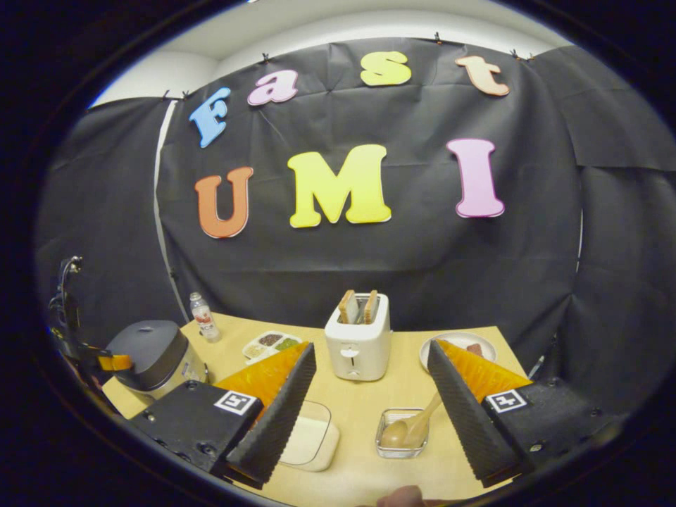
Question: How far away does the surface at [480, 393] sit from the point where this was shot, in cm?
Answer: 6.8cm.

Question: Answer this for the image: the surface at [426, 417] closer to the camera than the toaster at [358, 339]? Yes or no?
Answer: Yes.

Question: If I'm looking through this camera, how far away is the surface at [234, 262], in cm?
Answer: 88.0cm.

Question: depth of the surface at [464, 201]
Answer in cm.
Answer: 65.6cm.

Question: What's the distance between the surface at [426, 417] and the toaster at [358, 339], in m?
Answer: 0.227m.

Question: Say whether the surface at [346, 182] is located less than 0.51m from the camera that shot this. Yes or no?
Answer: No.

